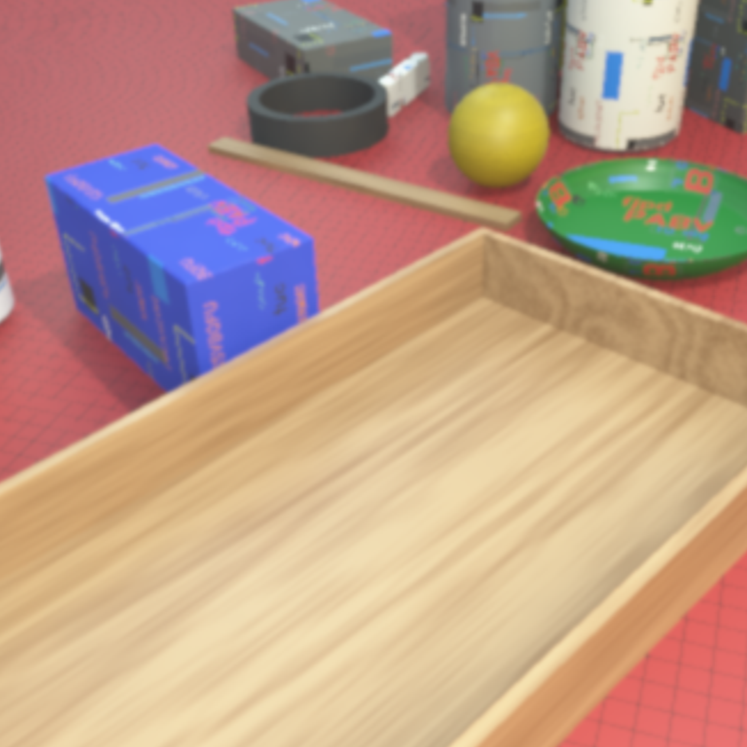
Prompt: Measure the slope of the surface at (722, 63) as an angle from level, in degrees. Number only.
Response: 90

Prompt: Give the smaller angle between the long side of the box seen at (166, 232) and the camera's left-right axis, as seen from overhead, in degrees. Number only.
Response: 53

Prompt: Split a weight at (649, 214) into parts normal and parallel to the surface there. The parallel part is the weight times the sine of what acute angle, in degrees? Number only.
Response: 0

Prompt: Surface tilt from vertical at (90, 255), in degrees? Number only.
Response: 0

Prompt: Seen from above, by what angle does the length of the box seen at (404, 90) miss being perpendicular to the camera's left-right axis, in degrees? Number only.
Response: 26

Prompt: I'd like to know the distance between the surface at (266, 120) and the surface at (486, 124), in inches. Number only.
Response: 6.0

